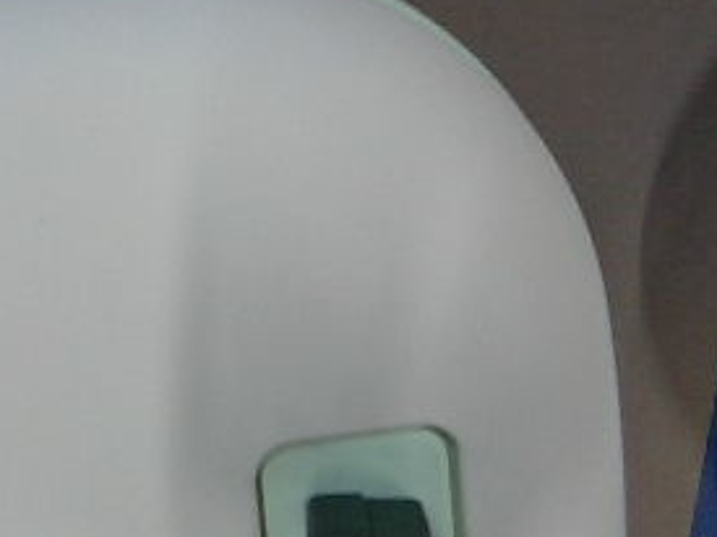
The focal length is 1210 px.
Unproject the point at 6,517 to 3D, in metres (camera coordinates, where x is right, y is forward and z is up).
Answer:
(-0.045, 0.157, -0.032)

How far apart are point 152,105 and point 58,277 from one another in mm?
24

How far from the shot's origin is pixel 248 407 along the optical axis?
0.156 m

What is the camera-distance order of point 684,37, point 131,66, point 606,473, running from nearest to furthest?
point 131,66 → point 606,473 → point 684,37

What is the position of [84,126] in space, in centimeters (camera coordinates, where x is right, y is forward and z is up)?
(-3.4, 14.6, 1.7)

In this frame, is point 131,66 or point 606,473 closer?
point 131,66

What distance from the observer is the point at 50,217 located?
147 mm

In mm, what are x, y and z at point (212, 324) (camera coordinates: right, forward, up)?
(-18, 153, -7)

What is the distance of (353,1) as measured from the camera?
0.158 m

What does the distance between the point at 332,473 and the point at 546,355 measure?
1.27 inches

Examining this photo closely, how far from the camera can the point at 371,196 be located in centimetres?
15.3

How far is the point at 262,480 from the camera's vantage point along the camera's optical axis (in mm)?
159

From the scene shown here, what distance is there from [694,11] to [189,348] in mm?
223

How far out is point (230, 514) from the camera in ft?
0.525

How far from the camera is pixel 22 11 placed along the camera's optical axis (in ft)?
0.489

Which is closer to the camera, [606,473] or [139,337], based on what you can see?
[139,337]

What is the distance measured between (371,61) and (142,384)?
1.99 inches

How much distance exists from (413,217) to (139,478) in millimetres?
48

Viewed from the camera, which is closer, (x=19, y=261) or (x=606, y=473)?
(x=19, y=261)

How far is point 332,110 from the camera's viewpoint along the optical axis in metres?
0.151

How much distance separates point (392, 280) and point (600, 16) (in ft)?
0.639

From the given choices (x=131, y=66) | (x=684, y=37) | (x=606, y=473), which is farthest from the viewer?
(x=684, y=37)

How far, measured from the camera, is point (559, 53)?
0.328 m
